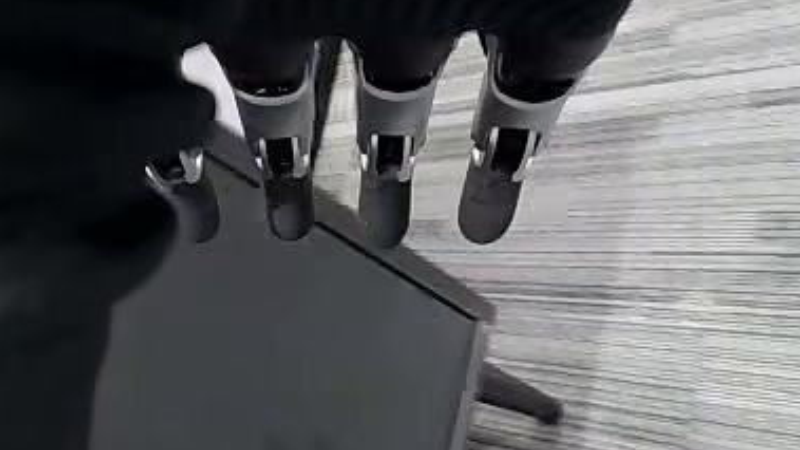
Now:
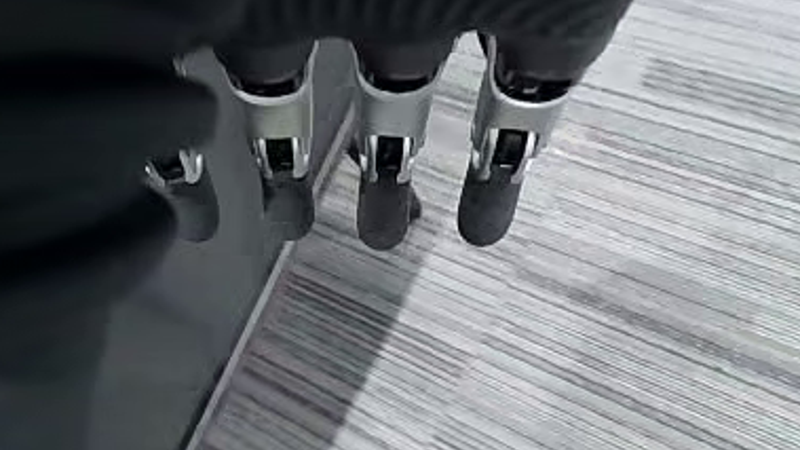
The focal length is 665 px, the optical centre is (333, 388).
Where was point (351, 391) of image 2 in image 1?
out of view
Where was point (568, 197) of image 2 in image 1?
[717, 366]
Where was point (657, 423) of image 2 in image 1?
out of view
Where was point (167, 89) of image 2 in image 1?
on the gripper
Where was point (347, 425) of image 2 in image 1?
out of view
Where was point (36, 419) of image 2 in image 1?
on the gripper
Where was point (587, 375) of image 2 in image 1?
out of view
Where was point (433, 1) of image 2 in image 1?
on the gripper
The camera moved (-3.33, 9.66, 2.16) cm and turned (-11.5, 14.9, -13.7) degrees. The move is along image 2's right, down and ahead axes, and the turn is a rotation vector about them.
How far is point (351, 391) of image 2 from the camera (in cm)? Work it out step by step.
Same point in image 1: out of view, so can't triangulate
Depth by eye ≈ 67.4 cm
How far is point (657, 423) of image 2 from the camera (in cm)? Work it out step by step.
Same point in image 1: out of view, so can't triangulate
Depth by eye ≈ 57.6 cm
